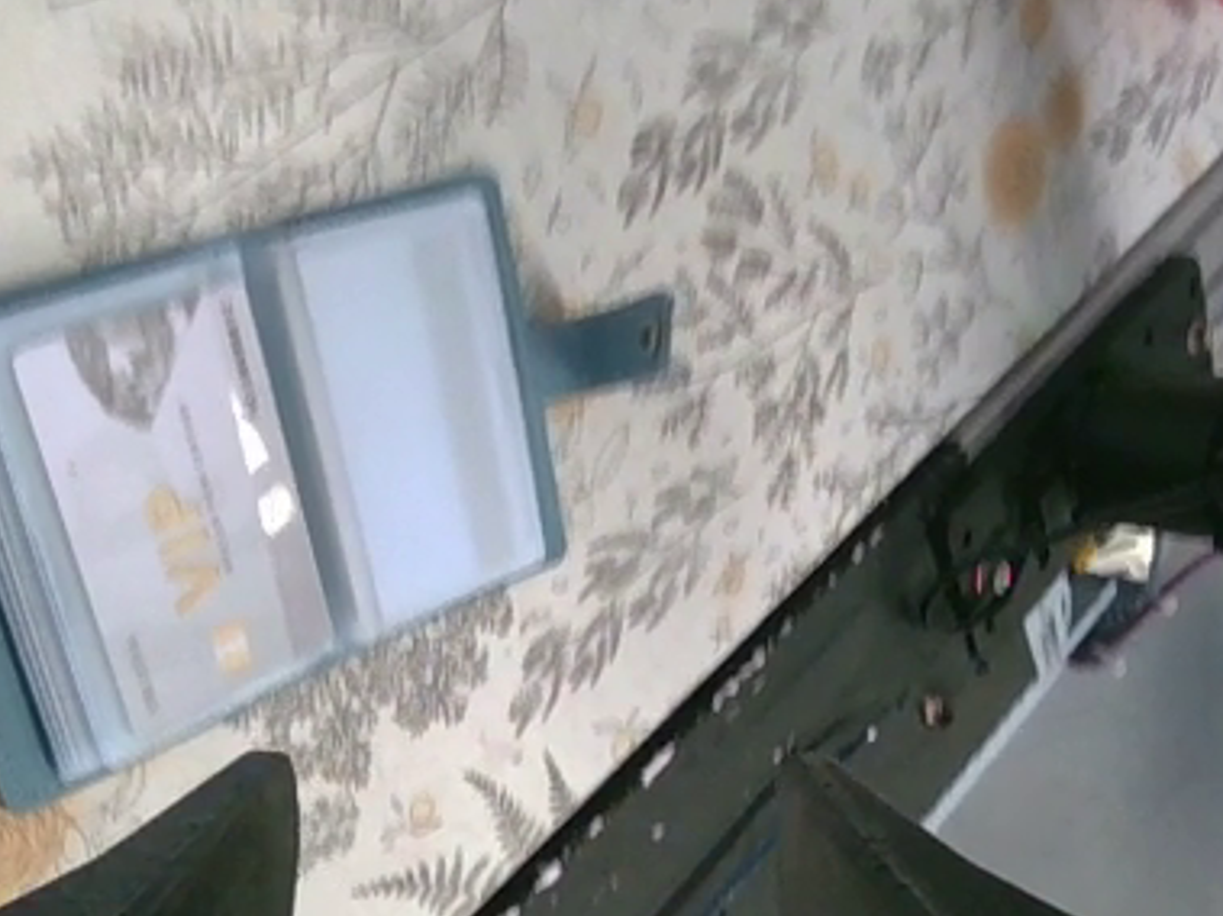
Ignoring perspective, the bigger of the whitish VIP card and the card holder located at (208, 443) is the card holder.
For it to be horizontally centred in the picture, the card holder located at (208, 443) would have to travel to the right.
In order to be centred horizontally, the whitish VIP card would have to be shifted to the right.
